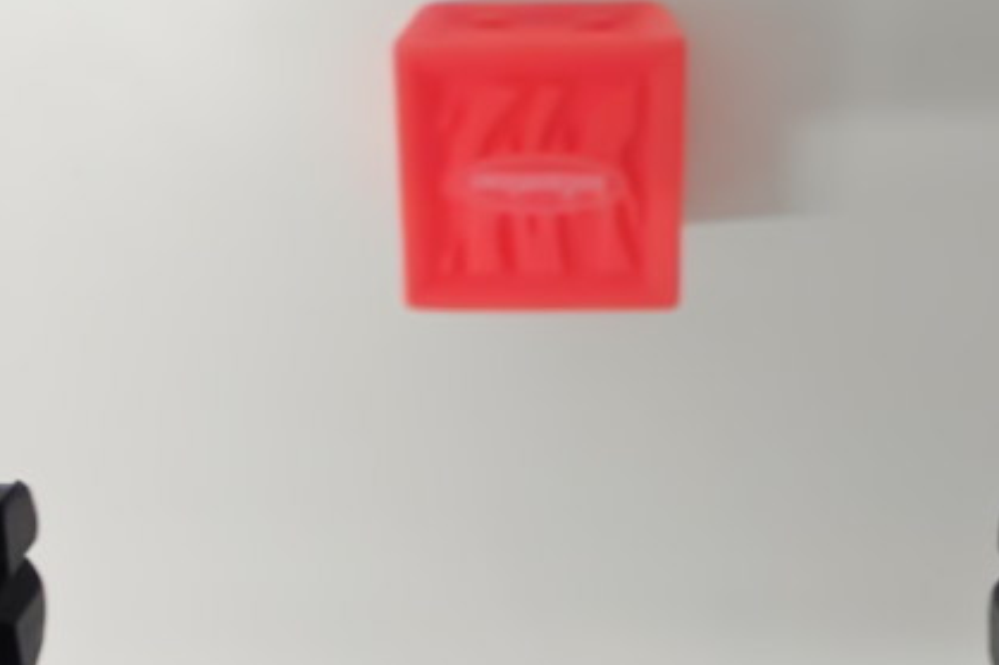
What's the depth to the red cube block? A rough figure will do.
225 mm.
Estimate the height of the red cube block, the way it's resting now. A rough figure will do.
52 mm.
